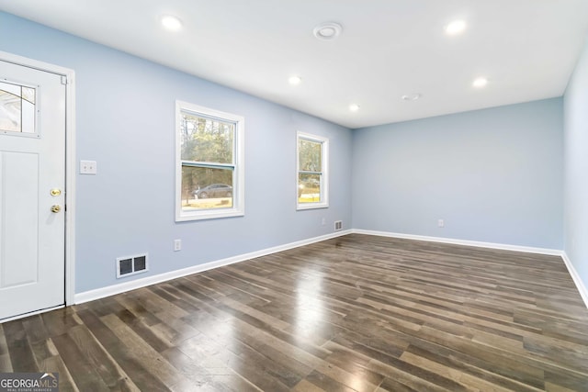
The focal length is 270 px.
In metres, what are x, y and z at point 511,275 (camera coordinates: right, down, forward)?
(2.69, 0.99, 3.33)

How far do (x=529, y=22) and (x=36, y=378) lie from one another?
4.43 m

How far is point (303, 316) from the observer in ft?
7.48

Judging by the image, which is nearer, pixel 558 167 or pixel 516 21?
pixel 516 21

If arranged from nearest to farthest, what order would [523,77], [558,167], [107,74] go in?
1. [107,74]
2. [523,77]
3. [558,167]

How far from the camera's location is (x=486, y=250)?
4711 millimetres

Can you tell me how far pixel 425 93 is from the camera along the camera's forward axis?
161 inches

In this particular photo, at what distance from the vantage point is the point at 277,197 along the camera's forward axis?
4.63 metres

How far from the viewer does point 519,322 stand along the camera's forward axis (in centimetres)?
217

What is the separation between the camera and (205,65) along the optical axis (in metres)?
3.17

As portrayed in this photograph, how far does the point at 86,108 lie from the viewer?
2.60 meters

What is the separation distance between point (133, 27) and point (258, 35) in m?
1.11

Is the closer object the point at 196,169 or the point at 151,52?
the point at 151,52

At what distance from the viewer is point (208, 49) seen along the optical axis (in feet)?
9.20

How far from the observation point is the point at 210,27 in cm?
243

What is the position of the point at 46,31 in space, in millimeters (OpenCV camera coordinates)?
(-2208, -1467, 2402)

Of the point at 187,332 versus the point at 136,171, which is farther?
the point at 136,171

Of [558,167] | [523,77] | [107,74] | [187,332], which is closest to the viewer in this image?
[187,332]

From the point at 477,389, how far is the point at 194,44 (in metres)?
3.48

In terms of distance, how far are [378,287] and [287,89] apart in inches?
116

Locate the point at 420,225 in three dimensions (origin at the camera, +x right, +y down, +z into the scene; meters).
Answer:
(2.66, 0.62, 5.67)

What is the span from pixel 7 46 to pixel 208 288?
2744 mm

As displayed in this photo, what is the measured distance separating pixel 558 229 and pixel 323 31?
191 inches
